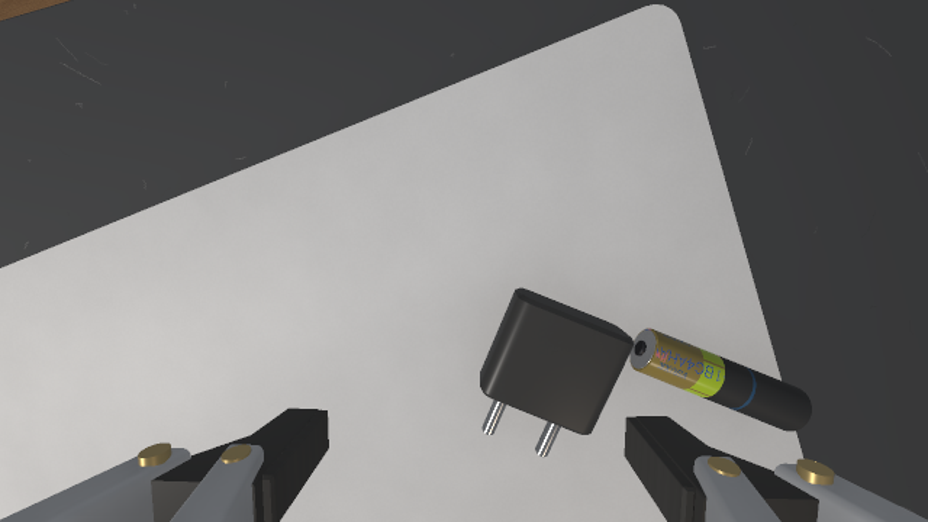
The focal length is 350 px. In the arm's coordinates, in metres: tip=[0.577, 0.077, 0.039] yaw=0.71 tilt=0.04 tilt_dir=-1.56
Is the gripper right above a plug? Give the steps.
Plug: at (553, 366)
Going straight down, the gripper lands at: (478, 363)
Offset right in the image: about 0.023 m
Offset up in the image: about 0.008 m
Image right, in the arm's axes = (cos(yaw), sin(yaw)) = (cos(0.71), sin(0.71)) = (0.758, 0.652)
Image up, in the arm's axes = (-sin(yaw), cos(yaw)) = (-0.652, 0.758)
Move = offset right * image right + offset up * image up = 0.023 * (0.758, 0.652) + 0.008 * (-0.652, 0.758) = (0.012, 0.021) m
Goal = tip + move = (0.577, 0.077) + (0.012, 0.021) = (0.589, 0.098) m
Length of the move = sqrt(0.012^2 + 0.021^2) = 0.024 m
Lined up (within 0.02 m)? 0.024 >= 0.02, so no
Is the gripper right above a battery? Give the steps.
Battery: at (721, 380)
Going straight down, the gripper lands at: (478, 363)
Offset right in the image: about 0.073 m
Offset up in the image: about 0.003 m
Image right, in the arm's axes = (cos(yaw), sin(yaw)) = (cos(0.71), sin(0.71)) = (0.758, 0.652)
Image up, in the arm's axes = (-sin(yaw), cos(yaw)) = (-0.652, 0.758)
Move = offset right * image right + offset up * image up = 0.073 * (0.758, 0.652) + 0.003 * (-0.652, 0.758) = (0.053, 0.050) m
Goal = tip + move = (0.577, 0.077) + (0.053, 0.050) = (0.630, 0.127) m
Length of the move = sqrt(0.053^2 + 0.050^2) = 0.073 m
Lined up (within 0.02 m)? 0.073 >= 0.02, so no
